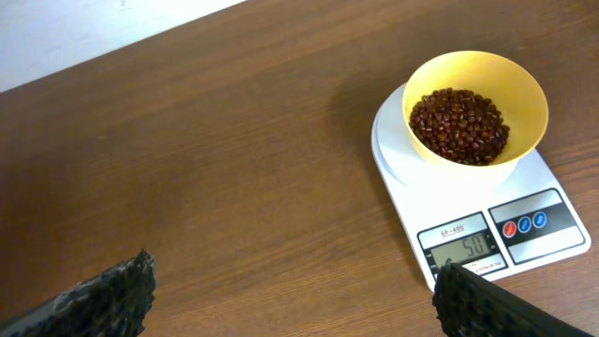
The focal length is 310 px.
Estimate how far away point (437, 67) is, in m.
0.298
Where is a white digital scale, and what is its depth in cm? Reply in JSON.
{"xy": [502, 226], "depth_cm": 29.0}
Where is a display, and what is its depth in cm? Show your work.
Location: (469, 248)
Opposite edges: (434, 259), (486, 242)
Span in pixels = sqrt((486 - 434)**2 + (259 - 242)**2) = 55 px
True span ~ 5.2 cm
Depth = focal length * true span / span in pixels = 310 * 5.2 / 55 = 29.3 cm
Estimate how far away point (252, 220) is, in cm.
35.7
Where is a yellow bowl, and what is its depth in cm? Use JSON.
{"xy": [479, 71], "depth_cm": 29.7}
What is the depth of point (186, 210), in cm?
37.7
